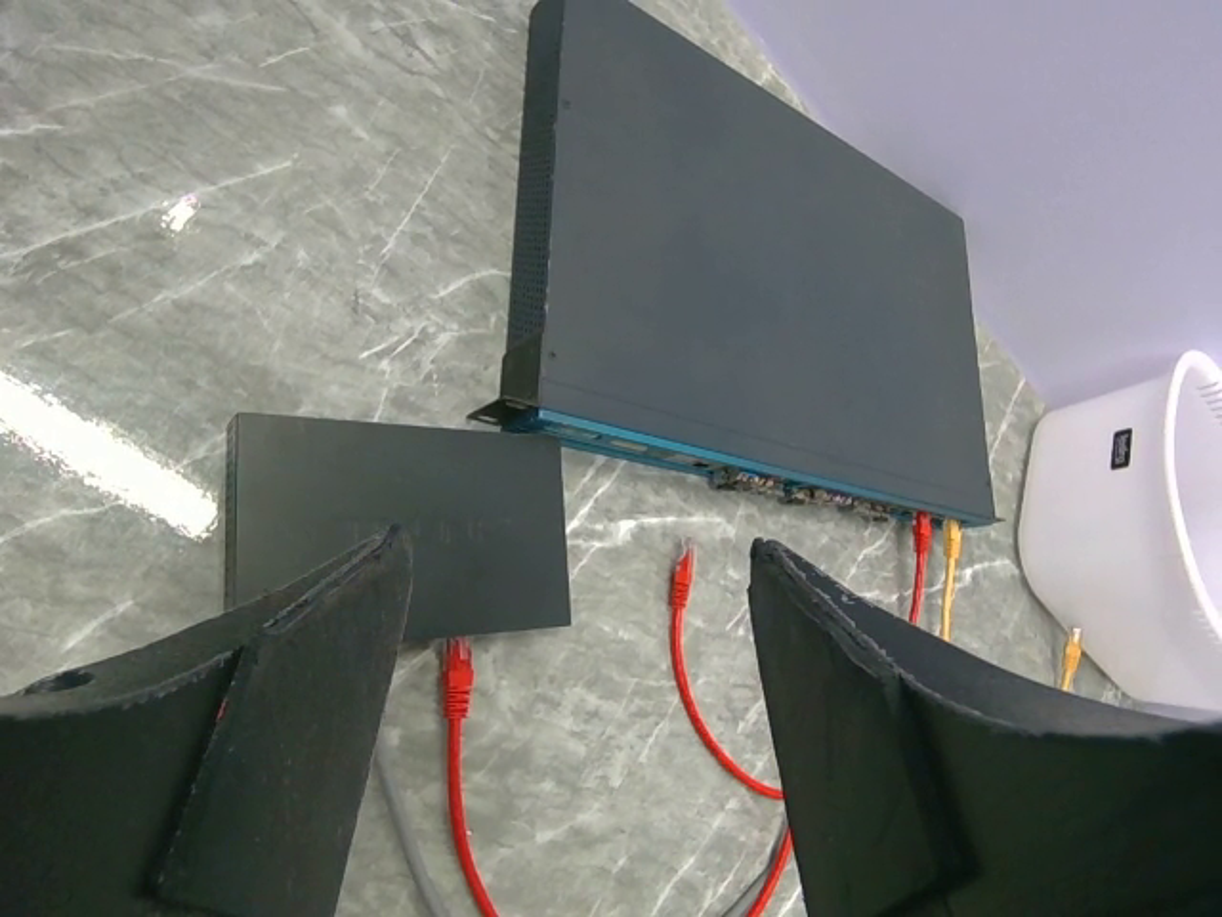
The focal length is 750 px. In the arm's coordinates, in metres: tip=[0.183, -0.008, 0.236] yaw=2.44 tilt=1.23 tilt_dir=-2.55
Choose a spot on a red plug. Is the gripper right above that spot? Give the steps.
Red plug: at (455, 667)
Where the gripper would land: (278, 607)
Error right in the picture ~ 0.077 m
Error up in the picture ~ -0.025 m
Picture right, in the arm's axes = (cos(yaw), sin(yaw)) = (cos(2.44), sin(2.44)) = (-0.764, 0.645)
Picture up, in the arm's axes = (-sin(yaw), cos(yaw)) = (-0.645, -0.764)
Move = error right * picture right + error up * picture up = 0.077 * (-0.764, 0.645) + (-0.025) * (-0.645, -0.764) = (-0.043, 0.069) m
Target = tip + move = (0.183, -0.008) + (-0.043, 0.069) = (0.140, 0.061) m
Length of the move = sqrt((-0.043)**2 + 0.069**2) = 0.081 m
Lined up (within 0.02 m)? 0.081 >= 0.02, so no
